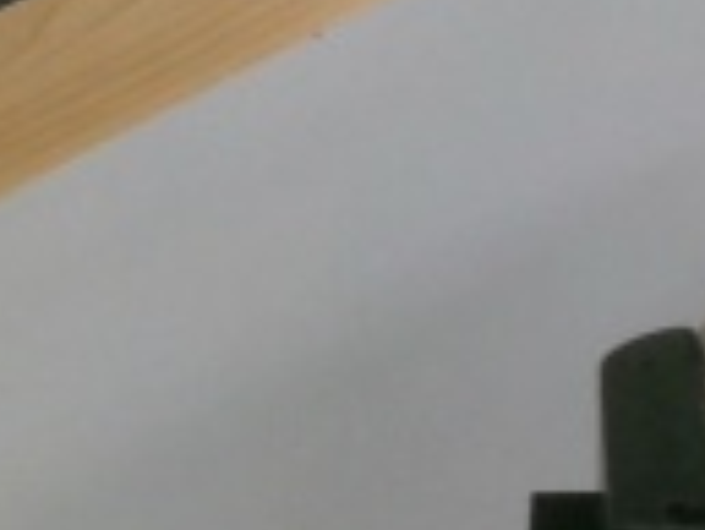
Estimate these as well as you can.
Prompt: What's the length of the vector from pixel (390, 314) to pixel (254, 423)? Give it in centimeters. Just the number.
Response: 4.7

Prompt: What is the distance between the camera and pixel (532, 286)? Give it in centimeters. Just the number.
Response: 32.4

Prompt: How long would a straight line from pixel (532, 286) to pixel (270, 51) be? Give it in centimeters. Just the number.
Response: 14.2

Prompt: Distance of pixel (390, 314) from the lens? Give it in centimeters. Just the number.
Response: 32.5

